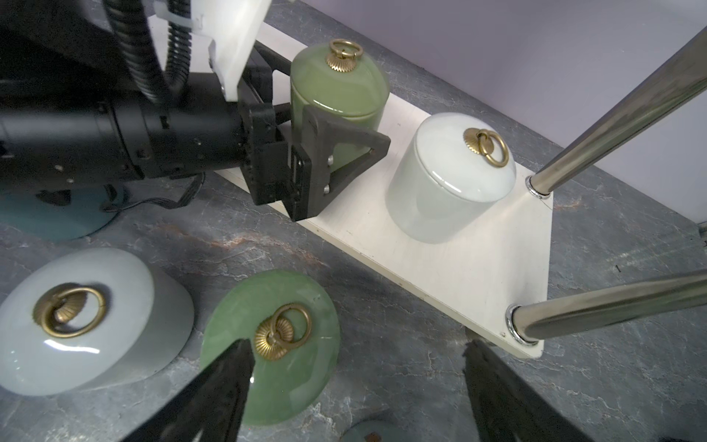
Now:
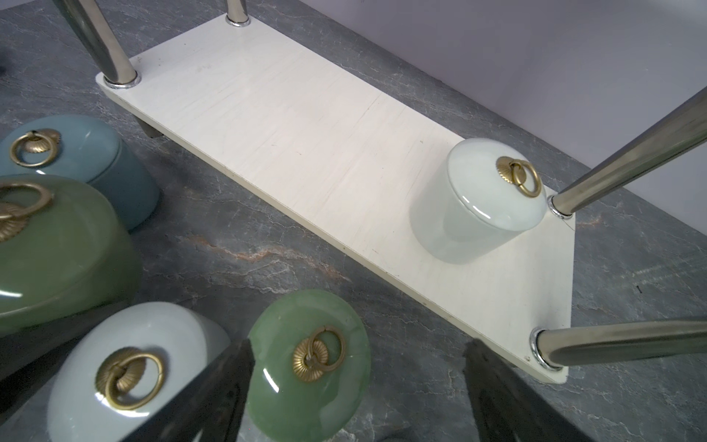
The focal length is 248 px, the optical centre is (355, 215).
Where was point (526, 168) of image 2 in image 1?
[493, 138]
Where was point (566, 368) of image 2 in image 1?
[541, 342]
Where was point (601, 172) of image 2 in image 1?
[574, 149]
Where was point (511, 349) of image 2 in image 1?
[487, 326]
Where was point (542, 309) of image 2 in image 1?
[518, 286]
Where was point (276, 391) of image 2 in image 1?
hidden
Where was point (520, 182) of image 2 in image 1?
[487, 152]
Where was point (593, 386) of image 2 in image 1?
[572, 363]
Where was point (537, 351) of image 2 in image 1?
[513, 327]
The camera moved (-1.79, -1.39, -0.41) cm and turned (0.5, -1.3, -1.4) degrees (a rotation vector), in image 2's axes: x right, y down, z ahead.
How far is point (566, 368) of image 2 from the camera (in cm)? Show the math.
Match in image 1: (541, 342)
Lens distortion: small, but non-square pixels can throw off triangulation
Estimated depth ≈ 20.1 cm
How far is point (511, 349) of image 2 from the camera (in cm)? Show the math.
Match in image 1: (487, 326)
Lens distortion: small, but non-square pixels can throw off triangulation
Estimated depth ≈ 20.1 cm
